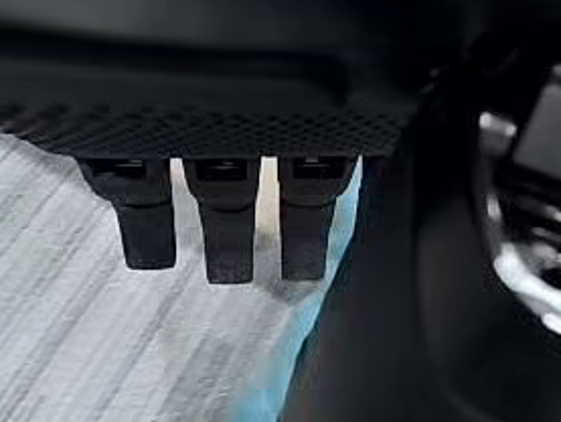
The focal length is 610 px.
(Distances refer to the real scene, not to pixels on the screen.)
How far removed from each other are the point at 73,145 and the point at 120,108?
0.03 m

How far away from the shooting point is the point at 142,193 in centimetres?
14.9

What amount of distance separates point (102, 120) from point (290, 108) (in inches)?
1.03

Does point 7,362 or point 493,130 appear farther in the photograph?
point 7,362

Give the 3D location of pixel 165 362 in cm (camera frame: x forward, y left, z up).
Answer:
(64.2, 12.1, -15.8)

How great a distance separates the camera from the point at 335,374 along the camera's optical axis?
0.07 m

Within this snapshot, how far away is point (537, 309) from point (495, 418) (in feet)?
0.04

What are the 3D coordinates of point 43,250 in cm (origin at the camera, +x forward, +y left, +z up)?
(67.2, 25.9, -4.3)

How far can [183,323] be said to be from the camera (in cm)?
65.8

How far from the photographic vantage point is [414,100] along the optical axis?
0.07m

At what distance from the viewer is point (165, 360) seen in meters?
0.64

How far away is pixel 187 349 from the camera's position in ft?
2.13

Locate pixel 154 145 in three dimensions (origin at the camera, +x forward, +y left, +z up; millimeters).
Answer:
(92, 19, 10)

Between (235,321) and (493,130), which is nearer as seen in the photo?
(493,130)

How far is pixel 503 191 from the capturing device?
56 millimetres

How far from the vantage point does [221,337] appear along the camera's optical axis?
0.65m

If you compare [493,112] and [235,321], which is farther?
[235,321]

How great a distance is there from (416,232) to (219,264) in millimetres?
125

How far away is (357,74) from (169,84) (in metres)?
0.02

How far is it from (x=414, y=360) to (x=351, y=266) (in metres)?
0.01

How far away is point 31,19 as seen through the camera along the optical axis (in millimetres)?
62
